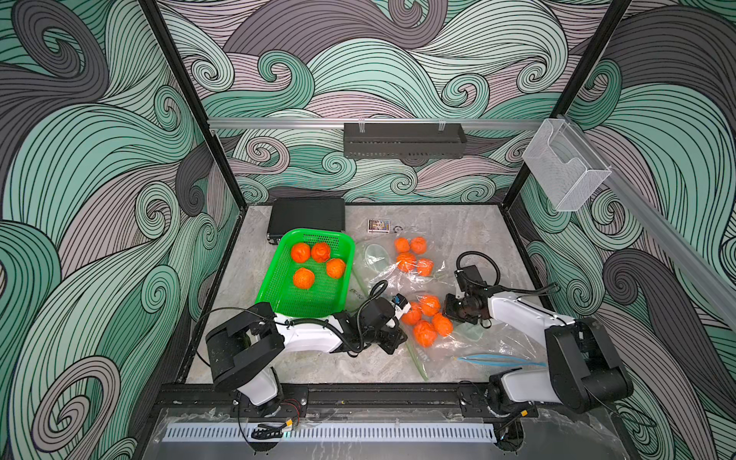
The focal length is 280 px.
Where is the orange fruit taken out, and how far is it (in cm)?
(301, 252), 98.7 cm
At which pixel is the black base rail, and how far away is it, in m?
(293, 398), 0.746 m
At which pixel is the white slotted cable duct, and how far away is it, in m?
(439, 432), 0.710 m
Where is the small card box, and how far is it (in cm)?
(375, 226), 113.5 cm
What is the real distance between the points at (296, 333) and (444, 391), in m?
0.521
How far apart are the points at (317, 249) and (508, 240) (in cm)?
75.4
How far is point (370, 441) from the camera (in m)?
0.700
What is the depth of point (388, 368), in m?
0.809
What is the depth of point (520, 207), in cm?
117.9
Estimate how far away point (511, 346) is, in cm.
81.2
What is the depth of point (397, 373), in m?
0.802
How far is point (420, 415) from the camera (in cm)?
74.0
